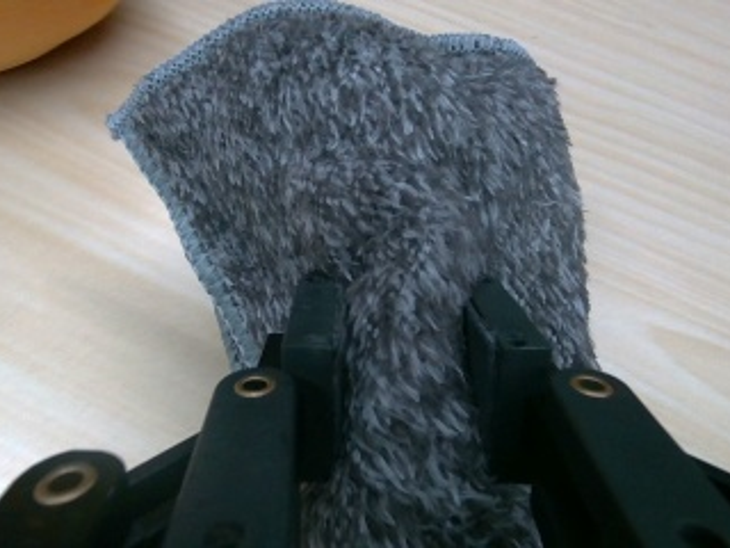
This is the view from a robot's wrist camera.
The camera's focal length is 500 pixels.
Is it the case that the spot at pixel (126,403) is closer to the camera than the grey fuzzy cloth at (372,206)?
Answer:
no
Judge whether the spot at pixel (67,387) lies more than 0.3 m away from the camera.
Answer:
no
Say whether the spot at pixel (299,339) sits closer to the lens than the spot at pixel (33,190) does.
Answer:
yes
